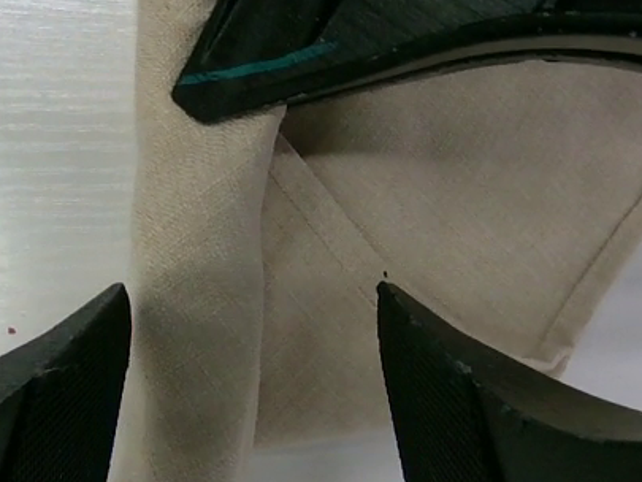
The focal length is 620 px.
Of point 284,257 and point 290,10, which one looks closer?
point 290,10

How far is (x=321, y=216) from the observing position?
189 mm

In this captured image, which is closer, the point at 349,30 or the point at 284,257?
the point at 349,30

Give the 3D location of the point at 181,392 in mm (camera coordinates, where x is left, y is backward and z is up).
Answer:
(36, -160, -39)

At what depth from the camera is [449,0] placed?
0.11m

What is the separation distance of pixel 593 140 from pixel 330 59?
0.431 feet

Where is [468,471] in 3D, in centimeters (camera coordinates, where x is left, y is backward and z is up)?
(-2.1, -9.3, -3.3)

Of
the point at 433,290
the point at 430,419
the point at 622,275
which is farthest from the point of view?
the point at 622,275

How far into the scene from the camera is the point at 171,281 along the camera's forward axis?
0.503 feet

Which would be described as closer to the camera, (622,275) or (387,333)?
(387,333)

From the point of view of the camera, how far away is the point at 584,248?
8.89 inches

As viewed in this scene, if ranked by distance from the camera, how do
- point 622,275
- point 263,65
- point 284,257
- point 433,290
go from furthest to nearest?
point 622,275, point 433,290, point 284,257, point 263,65

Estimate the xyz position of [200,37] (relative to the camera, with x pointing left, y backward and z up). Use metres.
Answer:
(0.028, -0.140, 0.047)

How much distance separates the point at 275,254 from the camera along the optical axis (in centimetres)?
18.5

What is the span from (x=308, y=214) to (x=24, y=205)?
81mm

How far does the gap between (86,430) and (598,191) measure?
18.6 centimetres

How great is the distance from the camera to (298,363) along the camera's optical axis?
0.19m

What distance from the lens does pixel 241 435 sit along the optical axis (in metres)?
0.17

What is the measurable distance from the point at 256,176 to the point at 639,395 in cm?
18.0

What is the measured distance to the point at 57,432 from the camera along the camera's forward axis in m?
0.10

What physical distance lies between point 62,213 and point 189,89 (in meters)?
0.05

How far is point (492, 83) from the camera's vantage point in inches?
7.97

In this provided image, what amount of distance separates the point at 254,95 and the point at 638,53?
7.3 centimetres
